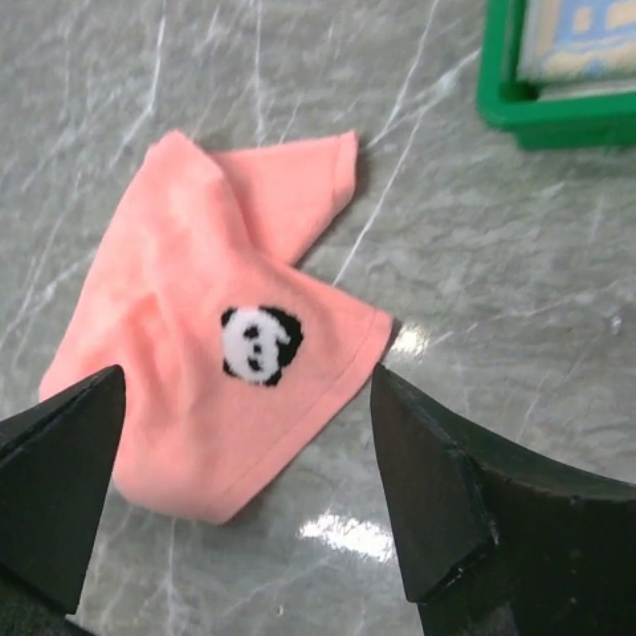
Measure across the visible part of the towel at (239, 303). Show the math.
Real span ≈ 29.3 cm
Opposite edges: (152, 508), (309, 141)
Span in the image = √((309 − 152)² + (508 − 141)²) = 399 px
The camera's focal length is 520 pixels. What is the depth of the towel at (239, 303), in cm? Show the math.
Depth = focal length × real span ÷ span in the image = 520 × 29.3 ÷ 399 = 38.2 cm
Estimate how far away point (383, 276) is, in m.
0.340
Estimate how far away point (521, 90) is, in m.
0.293
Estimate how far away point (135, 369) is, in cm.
39.4
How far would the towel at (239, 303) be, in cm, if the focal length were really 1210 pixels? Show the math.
Depth = focal length × real span ÷ span in the image = 1210 × 29.3 ÷ 399 = 88.9 cm
